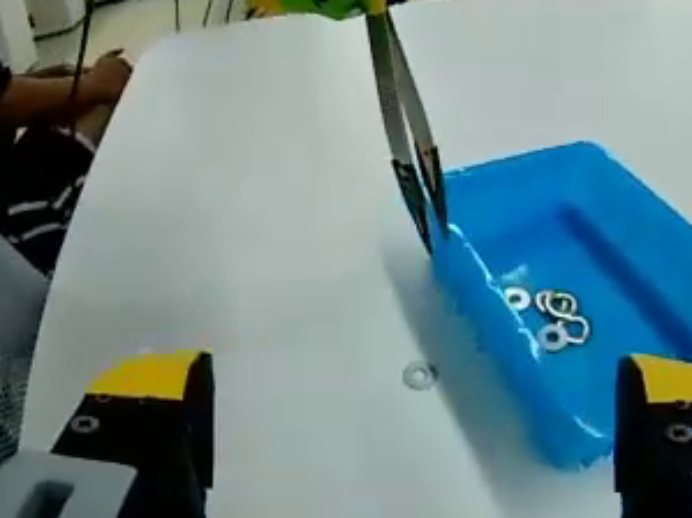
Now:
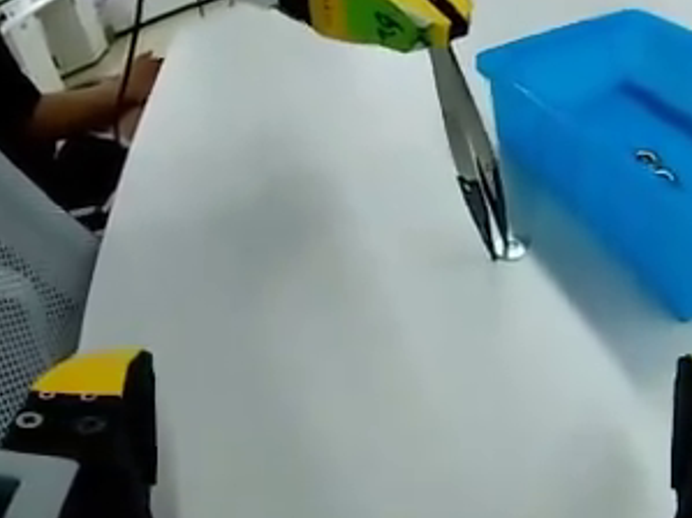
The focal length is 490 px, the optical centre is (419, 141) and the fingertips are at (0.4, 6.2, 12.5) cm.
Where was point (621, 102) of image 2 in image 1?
[557, 232]
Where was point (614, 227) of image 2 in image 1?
[514, 381]
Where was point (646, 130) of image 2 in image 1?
[574, 269]
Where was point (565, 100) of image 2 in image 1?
[499, 233]
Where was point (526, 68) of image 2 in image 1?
[468, 198]
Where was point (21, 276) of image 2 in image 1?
out of view
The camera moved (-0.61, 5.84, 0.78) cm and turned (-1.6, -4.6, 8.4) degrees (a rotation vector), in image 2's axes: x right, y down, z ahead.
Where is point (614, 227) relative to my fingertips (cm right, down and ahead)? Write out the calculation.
Match in image 1: (514, 381)
Lens distortion: too large to triangulate
Depth by eye ~ 18.6 cm
Right of the camera ~ 7.9 cm
Down from the camera ~ 3.5 cm
From the fingertips = (right, down, depth) - fingertips = (7.9, 3.5, 18.6) - (0.4, 6.2, 12.5) = (7.5, -2.7, 6.1) cm
Between the fingers? no
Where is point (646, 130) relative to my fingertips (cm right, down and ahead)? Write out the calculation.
Match in image 1: (574, 269)
Lens distortion: too large to triangulate
Depth by eye ~ 25.7 cm
Right of the camera ~ 12.9 cm
Down from the camera ~ -0.6 cm
From the fingertips = (right, down, depth) - fingertips = (12.9, -0.6, 25.7) - (0.4, 6.2, 12.5) = (12.5, -6.8, 13.2) cm
Between the fingers? no
